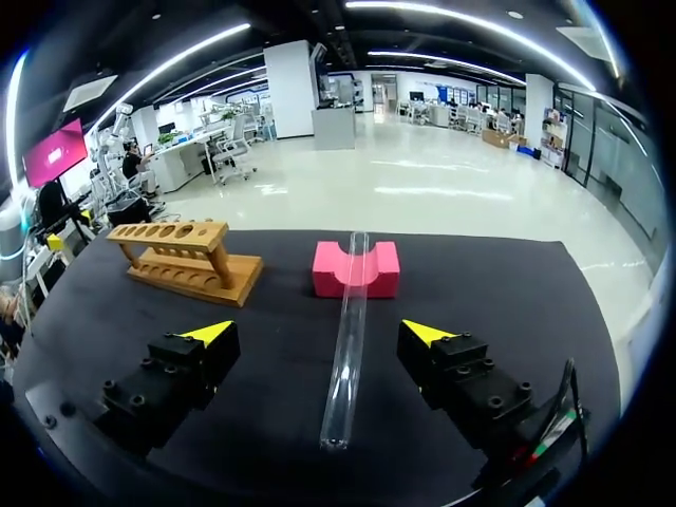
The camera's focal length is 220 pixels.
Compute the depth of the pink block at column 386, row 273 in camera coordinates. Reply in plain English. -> Measured from the camera, the pink block at column 386, row 273 is 195 mm away.
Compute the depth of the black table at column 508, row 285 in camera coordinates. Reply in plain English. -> Measured from the camera, the black table at column 508, row 285 is 197 mm away.
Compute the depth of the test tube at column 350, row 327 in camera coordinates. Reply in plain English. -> Measured from the camera, the test tube at column 350, row 327 is 186 mm away.
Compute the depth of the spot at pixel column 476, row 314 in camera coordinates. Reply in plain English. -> Measured from the camera, the spot at pixel column 476, row 314 is 179 mm away.
